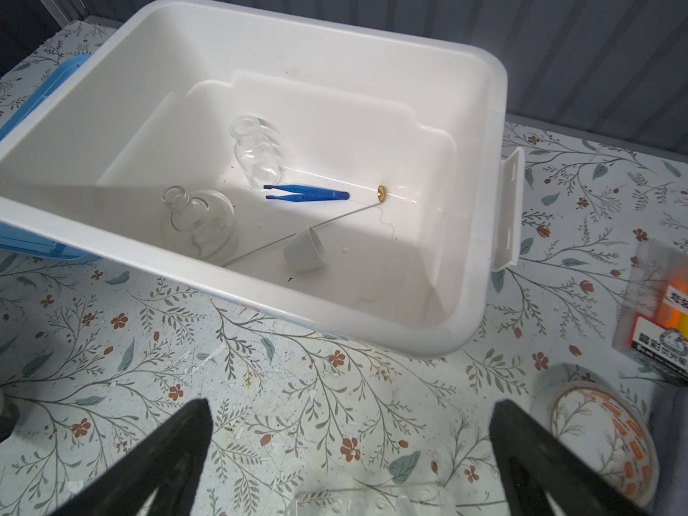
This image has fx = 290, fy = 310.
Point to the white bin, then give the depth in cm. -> (311, 312), 14.7 centimeters
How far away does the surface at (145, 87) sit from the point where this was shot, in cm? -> 27.4 centimeters.
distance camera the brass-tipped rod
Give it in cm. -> 37.2 centimeters.
